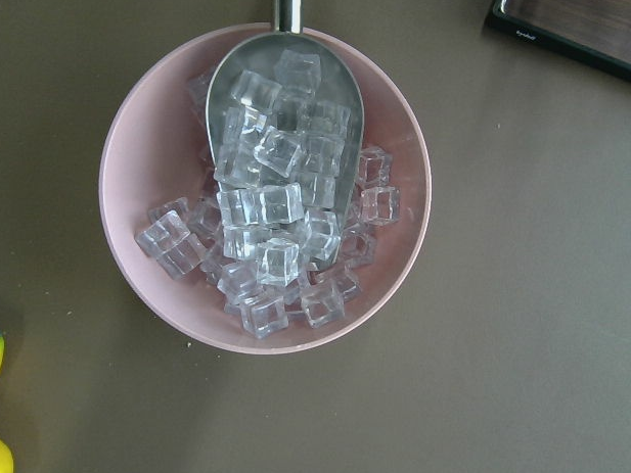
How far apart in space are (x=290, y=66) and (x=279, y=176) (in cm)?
6.7

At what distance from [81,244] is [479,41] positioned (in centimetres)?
36.2

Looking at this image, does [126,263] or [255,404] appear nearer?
[126,263]

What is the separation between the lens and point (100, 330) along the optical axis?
0.380 m

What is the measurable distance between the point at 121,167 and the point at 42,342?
18.0cm

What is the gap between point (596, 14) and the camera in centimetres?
37.9

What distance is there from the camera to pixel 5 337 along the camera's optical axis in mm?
380

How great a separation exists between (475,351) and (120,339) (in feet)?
0.934

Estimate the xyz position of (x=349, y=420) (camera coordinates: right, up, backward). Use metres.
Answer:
(0.027, -0.147, -0.378)

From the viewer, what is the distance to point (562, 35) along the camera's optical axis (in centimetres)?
37.8

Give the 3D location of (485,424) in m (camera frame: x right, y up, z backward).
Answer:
(0.136, -0.151, -0.377)

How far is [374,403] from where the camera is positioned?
1.240ft

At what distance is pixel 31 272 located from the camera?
0.381 meters

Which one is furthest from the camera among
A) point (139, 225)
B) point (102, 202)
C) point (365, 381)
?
point (365, 381)

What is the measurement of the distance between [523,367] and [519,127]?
0.638 ft

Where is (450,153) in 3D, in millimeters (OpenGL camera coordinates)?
(109, 67, -382)

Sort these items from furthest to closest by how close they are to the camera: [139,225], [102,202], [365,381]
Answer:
[365,381], [139,225], [102,202]

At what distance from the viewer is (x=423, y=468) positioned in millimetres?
377

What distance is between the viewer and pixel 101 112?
0.384 meters

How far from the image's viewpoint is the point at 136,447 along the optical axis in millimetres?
378

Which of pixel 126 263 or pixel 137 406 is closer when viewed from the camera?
pixel 126 263

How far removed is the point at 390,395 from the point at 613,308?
0.637 feet
